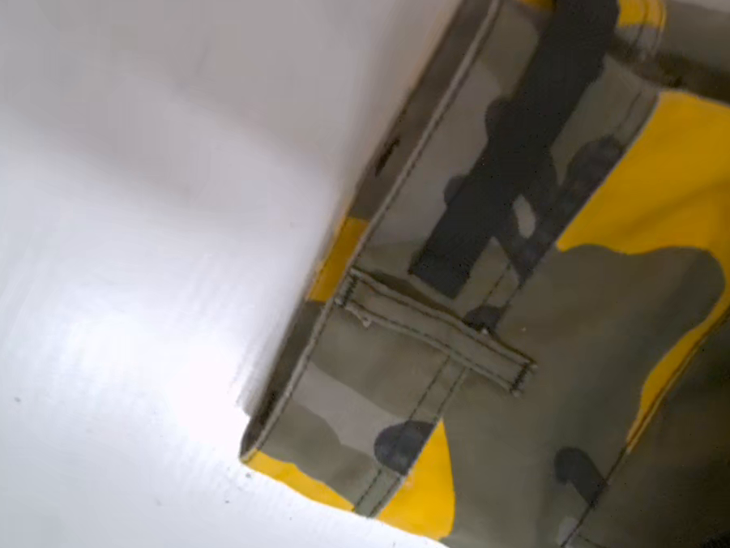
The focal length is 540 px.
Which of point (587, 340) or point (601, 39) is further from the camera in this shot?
point (587, 340)

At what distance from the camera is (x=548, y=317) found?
162 millimetres

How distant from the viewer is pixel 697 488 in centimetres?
17.4

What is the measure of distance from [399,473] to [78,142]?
13.0 cm

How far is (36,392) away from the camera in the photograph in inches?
6.44

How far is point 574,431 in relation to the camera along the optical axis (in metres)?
0.172

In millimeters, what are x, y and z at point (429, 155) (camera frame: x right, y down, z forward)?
(17, -29, 147)

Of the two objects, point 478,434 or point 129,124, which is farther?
point 478,434

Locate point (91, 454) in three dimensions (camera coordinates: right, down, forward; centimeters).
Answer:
(-8.7, 5.4, 17.1)

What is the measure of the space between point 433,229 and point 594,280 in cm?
5.0

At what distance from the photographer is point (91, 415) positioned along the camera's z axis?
16.8 cm

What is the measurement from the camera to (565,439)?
0.564 ft

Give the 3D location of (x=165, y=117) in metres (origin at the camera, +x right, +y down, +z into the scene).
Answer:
(-0.055, -0.040, 0.152)

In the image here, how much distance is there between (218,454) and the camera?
0.180 meters

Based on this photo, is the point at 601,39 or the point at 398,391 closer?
the point at 601,39

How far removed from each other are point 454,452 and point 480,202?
2.97 inches

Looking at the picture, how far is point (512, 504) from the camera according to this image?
0.577ft

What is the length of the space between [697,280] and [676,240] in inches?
0.55

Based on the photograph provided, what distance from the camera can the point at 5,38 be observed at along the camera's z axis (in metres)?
0.141

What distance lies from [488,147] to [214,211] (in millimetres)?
80

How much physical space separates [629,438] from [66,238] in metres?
0.180
